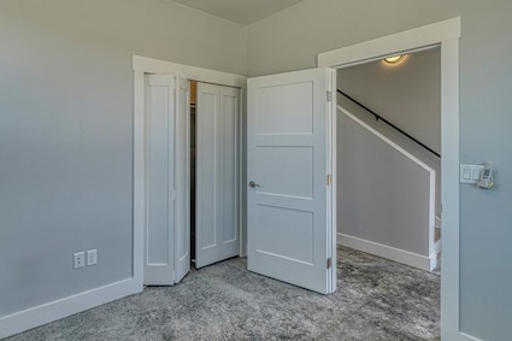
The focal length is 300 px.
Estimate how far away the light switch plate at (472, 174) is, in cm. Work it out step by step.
Opposite edges: (459, 168), (484, 168)
Real size ≈ 15.3 cm
Size in the image = 484 - 459 = 25 px
Depth = focal length * real size / size in the image = 300 * 15.3 / 25 = 183.6 cm
